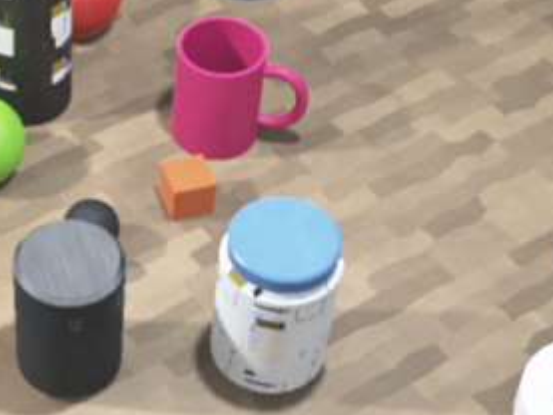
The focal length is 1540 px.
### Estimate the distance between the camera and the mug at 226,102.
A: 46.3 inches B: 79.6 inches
A

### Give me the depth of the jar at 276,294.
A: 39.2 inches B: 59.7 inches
A

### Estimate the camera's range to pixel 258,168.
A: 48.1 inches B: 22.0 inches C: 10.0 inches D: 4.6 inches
A

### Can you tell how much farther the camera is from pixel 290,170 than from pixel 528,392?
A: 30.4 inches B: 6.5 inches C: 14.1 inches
B

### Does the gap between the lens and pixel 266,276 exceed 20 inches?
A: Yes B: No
A

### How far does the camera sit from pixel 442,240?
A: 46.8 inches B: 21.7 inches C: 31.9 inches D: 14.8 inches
A

